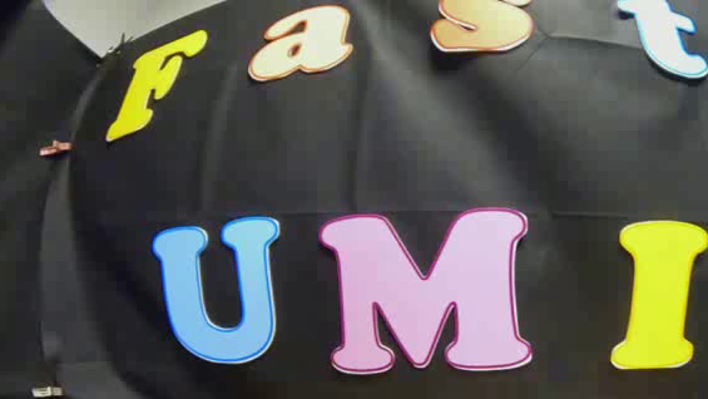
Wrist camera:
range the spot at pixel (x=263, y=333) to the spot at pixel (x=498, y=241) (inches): 18.7
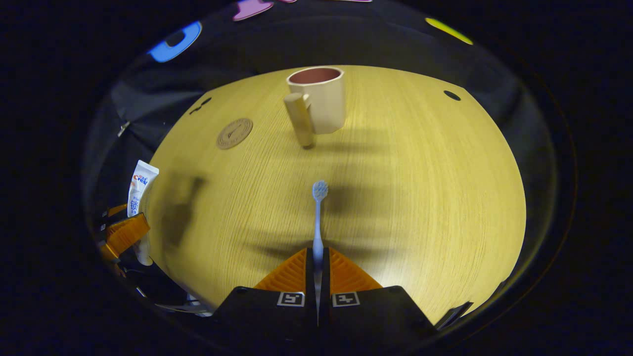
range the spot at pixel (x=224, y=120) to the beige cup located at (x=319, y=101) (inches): 11.0
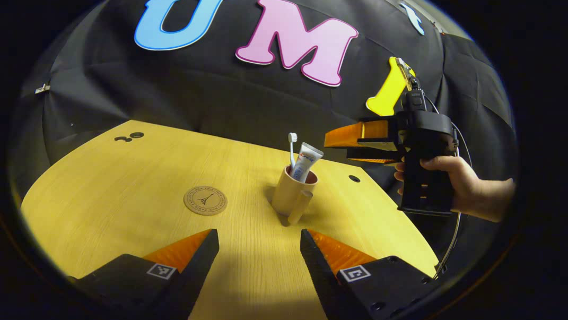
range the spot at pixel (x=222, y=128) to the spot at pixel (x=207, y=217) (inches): 15.9
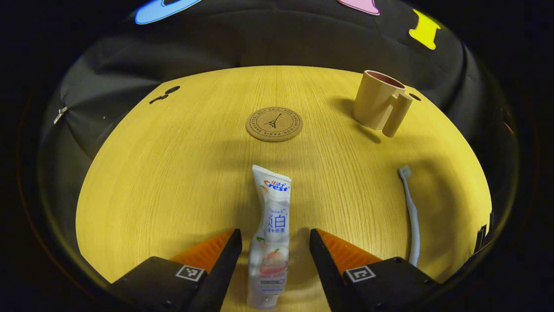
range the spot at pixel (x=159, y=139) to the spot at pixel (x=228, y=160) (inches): 6.1
